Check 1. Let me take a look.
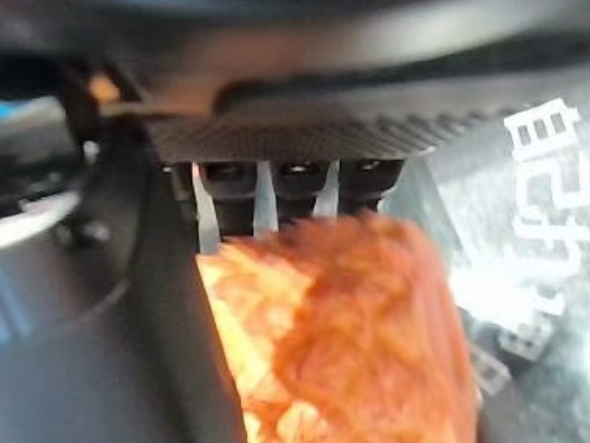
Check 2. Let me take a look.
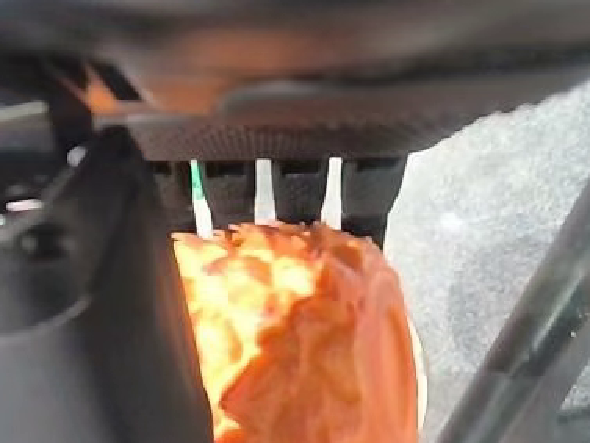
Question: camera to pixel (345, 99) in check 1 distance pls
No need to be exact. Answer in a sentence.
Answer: From where the picture was taken, pixel (345, 99) in check 1 is about 0.06 m away.

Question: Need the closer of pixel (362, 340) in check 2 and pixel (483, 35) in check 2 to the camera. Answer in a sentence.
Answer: Out of pixel (362, 340) in check 2 and pixel (483, 35) in check 2, closest to the camera is pixel (483, 35) in check 2.

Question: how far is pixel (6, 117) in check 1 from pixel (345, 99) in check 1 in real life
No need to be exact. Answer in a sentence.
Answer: The distance of pixel (345, 99) in check 1 from pixel (6, 117) in check 1 is about 0.04 m.

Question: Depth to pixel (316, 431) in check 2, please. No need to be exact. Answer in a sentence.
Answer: The estimated depth of pixel (316, 431) in check 2 from the camera is 0.09 m.

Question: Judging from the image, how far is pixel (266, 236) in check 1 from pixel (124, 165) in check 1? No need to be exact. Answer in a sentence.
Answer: The distance of pixel (266, 236) in check 1 from pixel (124, 165) in check 1 is about 0.06 m.

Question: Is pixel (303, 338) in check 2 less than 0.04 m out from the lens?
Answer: no

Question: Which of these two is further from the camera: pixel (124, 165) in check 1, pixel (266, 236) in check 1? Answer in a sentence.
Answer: Of pixel (124, 165) in check 1 and pixel (266, 236) in check 1, the one sitting further away is pixel (266, 236) in check 1.

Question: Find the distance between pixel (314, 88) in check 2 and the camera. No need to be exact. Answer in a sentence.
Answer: The distance between the lens and pixel (314, 88) in check 2 is 0.06 m.

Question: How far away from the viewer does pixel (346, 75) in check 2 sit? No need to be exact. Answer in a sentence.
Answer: Looking through the camera, pixel (346, 75) in check 2 is about 0.06 m away.

